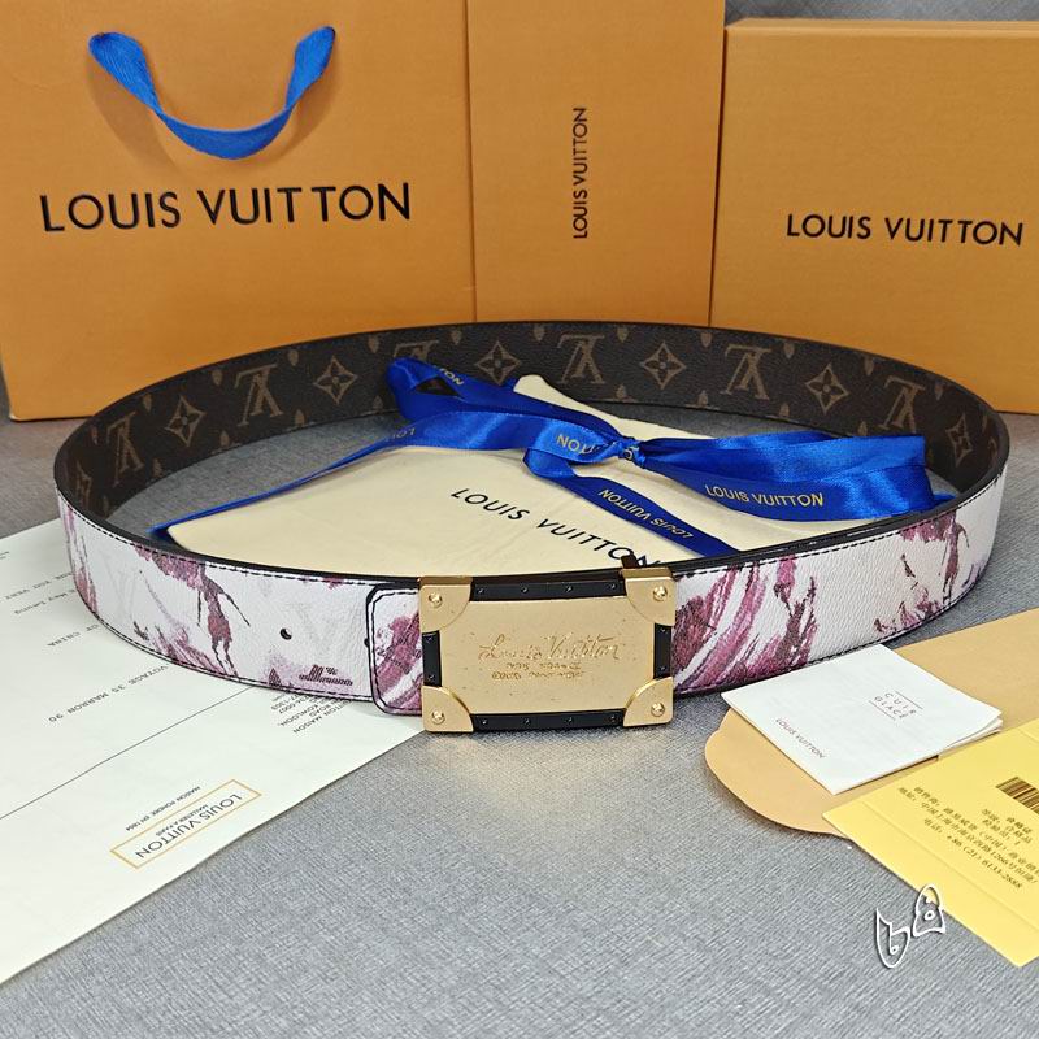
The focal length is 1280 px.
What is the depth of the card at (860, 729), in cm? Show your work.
Edges: (722, 696), (1000, 725)
Actual size: about 8.1 cm
Size in pixels = sqrt((1000 - 722)^2 + (725 - 696)^2) = 280 px
Depth = focal length * actual size / size in pixels = 1280 * 8.1 / 280 = 37.0 cm
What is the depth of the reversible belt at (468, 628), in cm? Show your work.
Edges: (65, 527), (997, 527)
Actual size: about 35.7 cm
Size in pixels = 997 - 65 = 932 px
Depth = focal length * actual size / size in pixels = 1280 * 35.7 / 932 = 49.0 cm
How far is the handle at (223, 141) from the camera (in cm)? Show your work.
Edges: (87, 48), (336, 40)
Actual size: about 10.8 cm
Size in pixels = sqrt((336 - 87)^2 + (48 - 40)^2) = 249 px
Depth = focal length * actual size / size in pixels = 1280 * 10.8 / 249 = 55.5 cm
